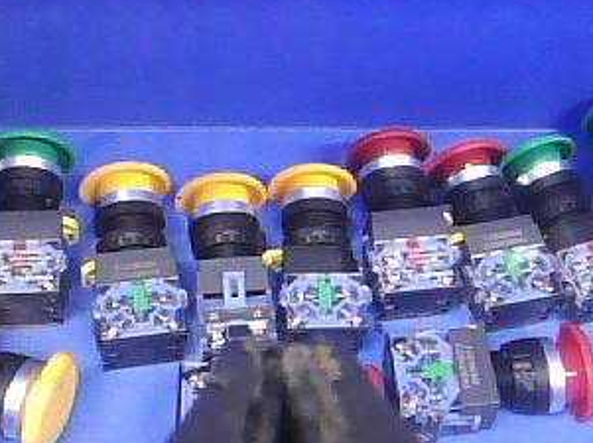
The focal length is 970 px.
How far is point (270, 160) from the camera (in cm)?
44.1
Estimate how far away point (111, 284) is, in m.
0.37
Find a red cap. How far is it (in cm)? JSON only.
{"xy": [381, 142], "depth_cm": 41.6}
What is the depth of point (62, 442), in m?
0.36
